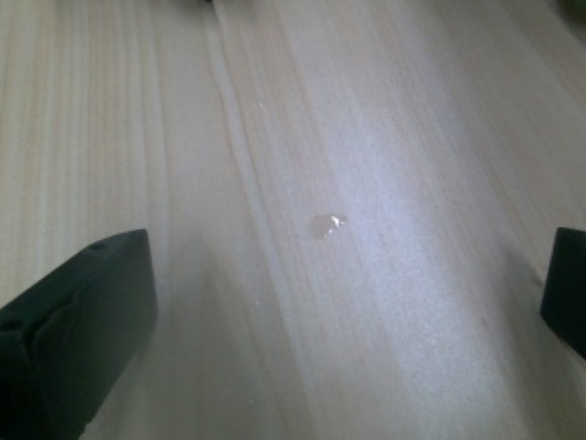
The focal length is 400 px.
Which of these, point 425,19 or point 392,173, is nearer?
point 392,173

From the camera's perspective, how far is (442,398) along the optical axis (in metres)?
0.086

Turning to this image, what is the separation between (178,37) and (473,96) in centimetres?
10.3

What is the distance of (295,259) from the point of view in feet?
0.337

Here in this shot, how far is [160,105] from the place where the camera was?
128mm

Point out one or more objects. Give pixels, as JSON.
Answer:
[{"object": "small clear drop", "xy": [328, 224]}]

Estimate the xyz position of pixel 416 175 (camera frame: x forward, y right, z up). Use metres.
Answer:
(0.112, 0.036, 0.013)

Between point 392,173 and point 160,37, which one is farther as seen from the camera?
point 160,37

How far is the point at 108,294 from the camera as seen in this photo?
71 mm

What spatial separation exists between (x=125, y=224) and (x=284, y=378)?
2.31 inches

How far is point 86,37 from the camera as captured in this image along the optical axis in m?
0.144

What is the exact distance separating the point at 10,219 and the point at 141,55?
0.221 feet

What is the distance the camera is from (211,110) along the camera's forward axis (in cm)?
12.6

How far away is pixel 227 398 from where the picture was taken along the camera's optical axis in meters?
0.089

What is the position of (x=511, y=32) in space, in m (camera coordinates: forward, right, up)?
(0.138, 0.078, 0.067)

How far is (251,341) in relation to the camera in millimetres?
94

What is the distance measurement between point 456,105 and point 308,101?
0.047 m

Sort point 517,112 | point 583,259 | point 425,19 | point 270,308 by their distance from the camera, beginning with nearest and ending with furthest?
point 583,259 → point 270,308 → point 517,112 → point 425,19
